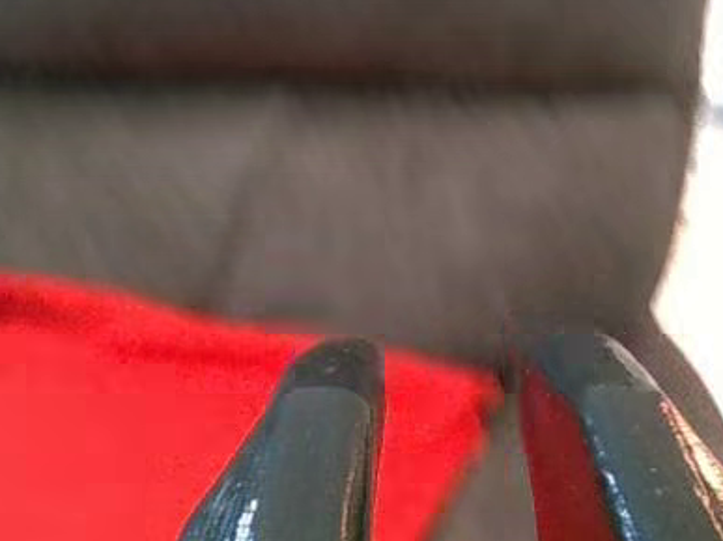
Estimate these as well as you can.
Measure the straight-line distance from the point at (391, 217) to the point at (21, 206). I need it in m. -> Roughly 0.273 meters.
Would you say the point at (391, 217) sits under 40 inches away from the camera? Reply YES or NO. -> YES.
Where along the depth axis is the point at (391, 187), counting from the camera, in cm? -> Roughly 50.8 centimeters.
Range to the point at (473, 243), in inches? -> Roughly 19.6 inches.
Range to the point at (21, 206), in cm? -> Roughly 56.1 centimeters.
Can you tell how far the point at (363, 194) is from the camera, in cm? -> Roughly 51.1 centimeters.
